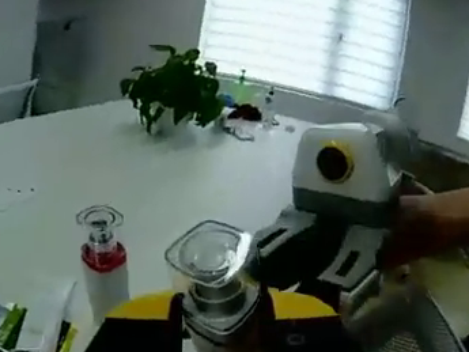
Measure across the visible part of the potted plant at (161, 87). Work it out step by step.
Physical span ≈ 36.4 cm
Edge pixels: (122, 92), (218, 80)
Apparent span = sqrt((218 - 122)^2 + (92 - 80)^2) = 97 px
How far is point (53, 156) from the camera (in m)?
0.730
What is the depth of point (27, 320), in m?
0.237
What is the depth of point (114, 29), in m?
2.669
